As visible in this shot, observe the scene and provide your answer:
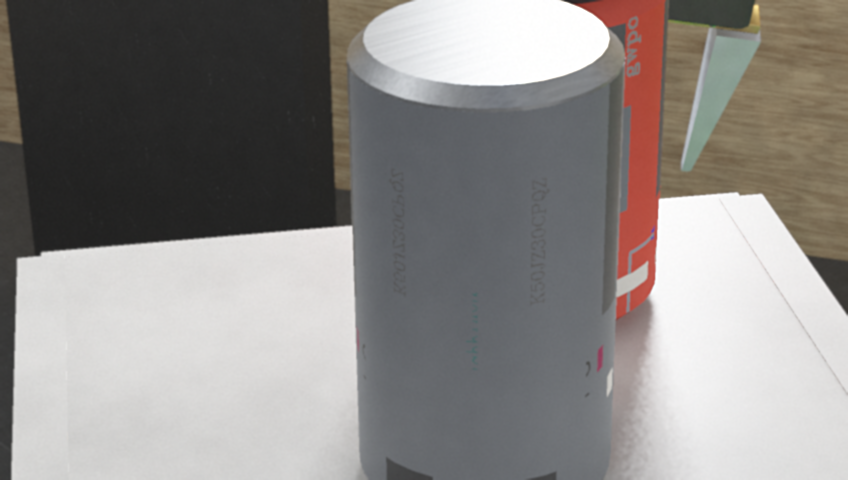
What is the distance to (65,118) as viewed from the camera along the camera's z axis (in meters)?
3.028

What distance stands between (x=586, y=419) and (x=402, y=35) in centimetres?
10.6

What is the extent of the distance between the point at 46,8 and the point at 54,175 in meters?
0.283

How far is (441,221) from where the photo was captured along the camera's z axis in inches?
18.43

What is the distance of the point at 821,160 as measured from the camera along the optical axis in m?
3.247

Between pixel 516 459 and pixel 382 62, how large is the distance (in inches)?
4.12

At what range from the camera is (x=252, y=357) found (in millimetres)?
587

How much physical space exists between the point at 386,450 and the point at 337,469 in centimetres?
3.1

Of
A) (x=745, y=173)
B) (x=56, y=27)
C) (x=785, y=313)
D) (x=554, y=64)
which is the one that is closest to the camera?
(x=554, y=64)

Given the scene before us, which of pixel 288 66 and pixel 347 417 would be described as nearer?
pixel 347 417

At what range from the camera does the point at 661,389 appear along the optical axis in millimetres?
569

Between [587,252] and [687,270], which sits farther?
[687,270]

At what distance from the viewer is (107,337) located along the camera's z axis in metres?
0.598

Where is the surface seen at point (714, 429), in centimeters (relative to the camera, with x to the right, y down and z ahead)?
(7.9, 5.1, 55.1)

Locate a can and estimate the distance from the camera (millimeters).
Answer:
(485, 239), 468 millimeters

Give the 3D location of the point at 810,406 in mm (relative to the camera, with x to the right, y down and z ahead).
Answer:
(107, 46, 561)

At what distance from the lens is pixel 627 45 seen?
553 millimetres

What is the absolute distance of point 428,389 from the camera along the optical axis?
49.1cm
